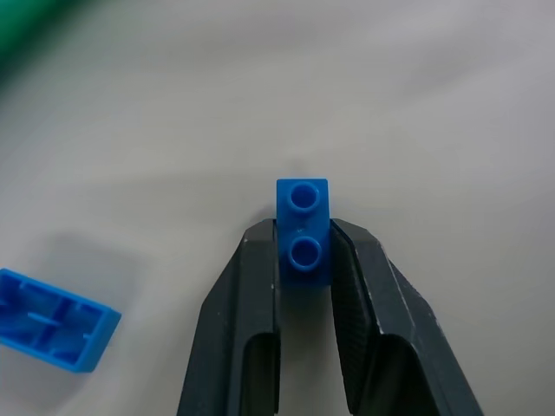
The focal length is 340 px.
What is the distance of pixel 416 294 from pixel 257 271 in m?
0.031

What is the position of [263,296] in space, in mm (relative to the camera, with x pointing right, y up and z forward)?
(-3, -16, 64)

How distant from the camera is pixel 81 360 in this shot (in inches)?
3.40

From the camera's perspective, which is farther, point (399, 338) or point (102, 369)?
point (102, 369)

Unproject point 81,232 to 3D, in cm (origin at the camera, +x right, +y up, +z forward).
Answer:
(-6.3, -0.8, 10.9)

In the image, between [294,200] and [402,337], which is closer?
[402,337]

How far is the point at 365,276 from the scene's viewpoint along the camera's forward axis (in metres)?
0.068

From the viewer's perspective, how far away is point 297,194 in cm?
9.4

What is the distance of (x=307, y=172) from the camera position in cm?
11.6

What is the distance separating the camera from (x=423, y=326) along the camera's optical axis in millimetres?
61

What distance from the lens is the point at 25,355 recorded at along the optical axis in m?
0.095

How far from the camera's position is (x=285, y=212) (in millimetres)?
93

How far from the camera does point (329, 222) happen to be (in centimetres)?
9.4

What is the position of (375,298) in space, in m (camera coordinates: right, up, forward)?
(0.018, -0.017, 0.064)

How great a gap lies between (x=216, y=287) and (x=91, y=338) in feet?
0.143

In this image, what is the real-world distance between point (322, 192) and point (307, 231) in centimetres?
1.1

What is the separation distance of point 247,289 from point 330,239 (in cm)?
3.2

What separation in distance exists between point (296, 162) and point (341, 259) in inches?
1.87

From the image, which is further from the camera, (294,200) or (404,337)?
(294,200)

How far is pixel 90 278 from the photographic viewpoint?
10.3cm
